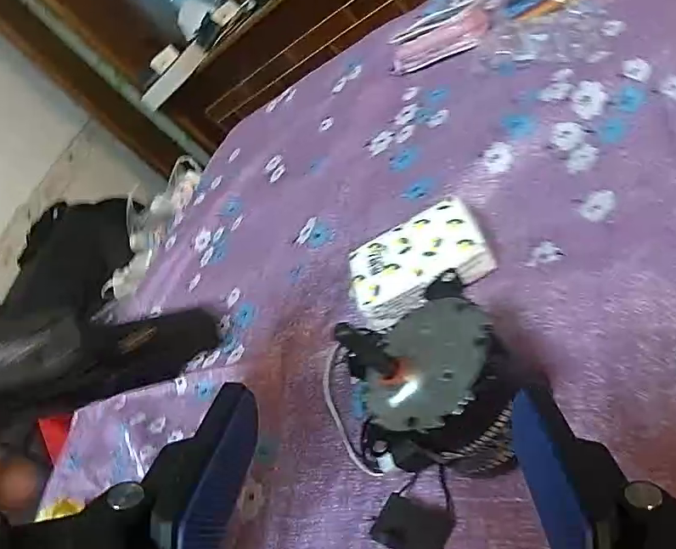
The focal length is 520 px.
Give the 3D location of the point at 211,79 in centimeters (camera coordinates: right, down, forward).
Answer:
(-35.4, -53.0, 134.5)

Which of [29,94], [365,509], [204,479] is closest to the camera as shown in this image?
[204,479]

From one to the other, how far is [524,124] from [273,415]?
24.2cm

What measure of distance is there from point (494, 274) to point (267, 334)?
0.182m

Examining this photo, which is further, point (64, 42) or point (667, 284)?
point (64, 42)

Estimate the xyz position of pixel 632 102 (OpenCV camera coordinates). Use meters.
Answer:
(0.165, -0.097, 0.251)

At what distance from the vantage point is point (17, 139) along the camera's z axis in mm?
1530

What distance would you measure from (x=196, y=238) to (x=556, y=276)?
47.1 centimetres

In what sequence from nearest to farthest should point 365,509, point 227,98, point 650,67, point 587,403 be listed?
1. point 587,403
2. point 365,509
3. point 650,67
4. point 227,98

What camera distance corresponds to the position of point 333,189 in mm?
444

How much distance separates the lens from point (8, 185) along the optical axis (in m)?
1.474

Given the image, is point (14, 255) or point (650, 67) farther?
point (14, 255)

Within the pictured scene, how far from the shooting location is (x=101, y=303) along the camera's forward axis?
1.359 metres

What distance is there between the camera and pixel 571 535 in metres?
0.074

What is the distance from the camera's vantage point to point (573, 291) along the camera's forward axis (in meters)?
0.215

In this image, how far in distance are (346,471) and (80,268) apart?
4.474 feet

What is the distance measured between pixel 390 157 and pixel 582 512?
361 mm

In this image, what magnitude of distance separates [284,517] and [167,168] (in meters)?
1.625

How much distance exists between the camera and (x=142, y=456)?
403 millimetres

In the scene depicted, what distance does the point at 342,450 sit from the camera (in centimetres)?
25.7

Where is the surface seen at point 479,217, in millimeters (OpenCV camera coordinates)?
(80, -32, 289)

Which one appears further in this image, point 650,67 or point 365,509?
point 650,67

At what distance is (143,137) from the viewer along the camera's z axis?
1659mm
